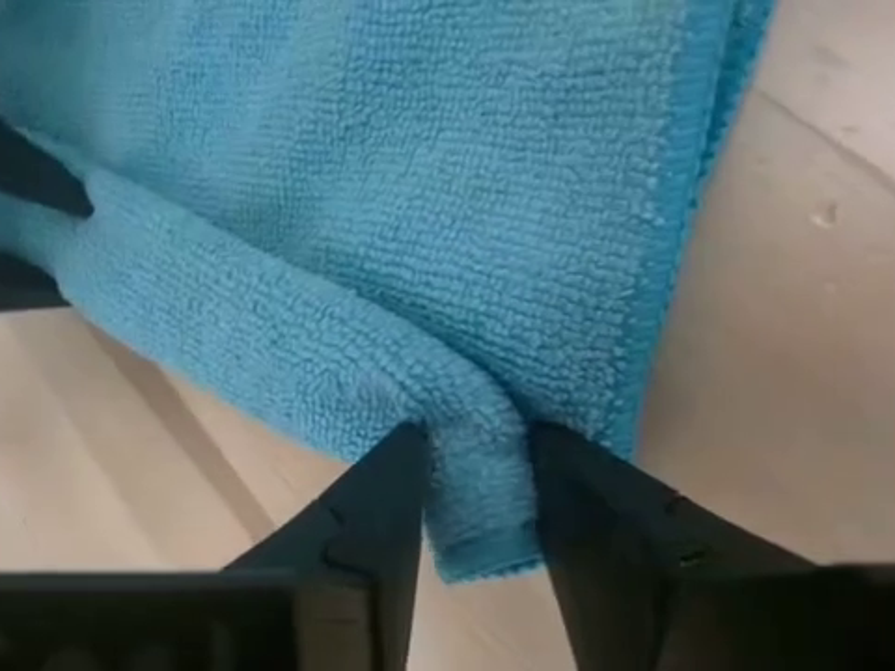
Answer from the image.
Give me the side offset to the blue towel @ <392, 174>, measured from the fingertips.
15 mm to the left
How much further along its pointing direction must the tool tip go to reach the level of the blue towel @ <392, 174>?
23 mm
